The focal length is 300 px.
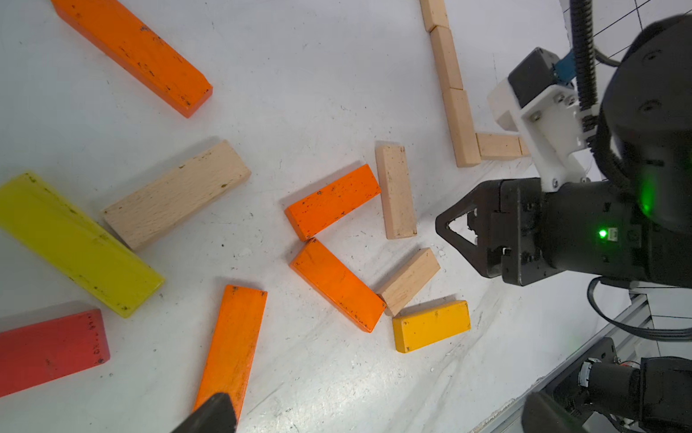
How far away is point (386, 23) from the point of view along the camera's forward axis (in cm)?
35.2

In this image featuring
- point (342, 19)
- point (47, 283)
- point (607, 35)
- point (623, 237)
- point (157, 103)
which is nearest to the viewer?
point (623, 237)

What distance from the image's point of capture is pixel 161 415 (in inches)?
7.68

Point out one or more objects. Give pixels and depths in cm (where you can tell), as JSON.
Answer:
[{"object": "black ribbed cable hose", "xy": [583, 22]}, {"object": "white screwed bracket", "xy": [539, 114], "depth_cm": 20.6}]

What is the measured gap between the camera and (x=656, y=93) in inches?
4.15

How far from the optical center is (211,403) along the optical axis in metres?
0.087

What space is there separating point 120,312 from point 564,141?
0.302m

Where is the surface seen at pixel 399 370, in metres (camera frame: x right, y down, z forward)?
(0.053, 0.139, 0.278)

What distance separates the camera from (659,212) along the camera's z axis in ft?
0.386

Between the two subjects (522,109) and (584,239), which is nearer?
(584,239)

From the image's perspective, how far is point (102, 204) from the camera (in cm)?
20.4

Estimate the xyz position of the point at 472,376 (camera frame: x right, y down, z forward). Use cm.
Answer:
(14.3, 16.8, 31.7)

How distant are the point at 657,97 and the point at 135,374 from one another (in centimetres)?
29.4

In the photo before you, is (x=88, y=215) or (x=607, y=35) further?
(x=607, y=35)

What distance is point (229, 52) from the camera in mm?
261

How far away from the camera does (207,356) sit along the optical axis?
202mm

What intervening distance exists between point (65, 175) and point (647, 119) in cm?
29.7

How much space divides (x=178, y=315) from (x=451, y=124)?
334 mm
